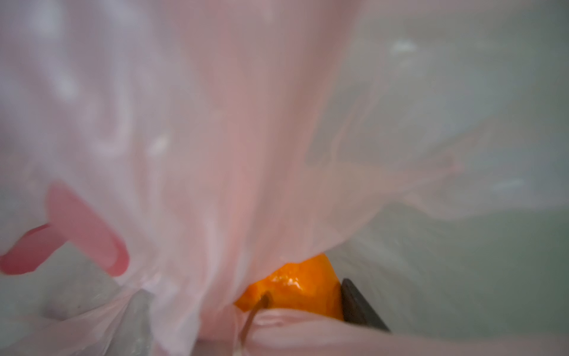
Prompt: Pixel (368,229) further away than the orange at pixel (295,286)? True or false?
Response: true

Prompt: What is the depth value of pixel (492,299)? Roughly is fine. Use a full sentence.
Response: Pixel (492,299) lies at roughly 17 centimetres from the camera.

Prompt: Out of pixel (277,331) and pixel (509,303), which one is the farther away? Use a full sentence.
Response: Depth comparison of pixel (277,331) and pixel (509,303): the farther is pixel (509,303).

